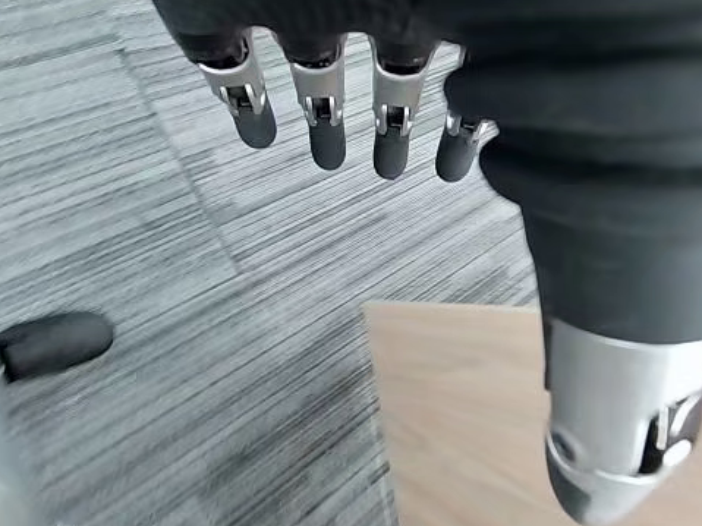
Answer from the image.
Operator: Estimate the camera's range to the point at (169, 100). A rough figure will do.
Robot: 635 mm
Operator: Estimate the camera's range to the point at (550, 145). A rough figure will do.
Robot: 63 mm
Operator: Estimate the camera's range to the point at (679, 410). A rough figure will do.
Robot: 78 mm
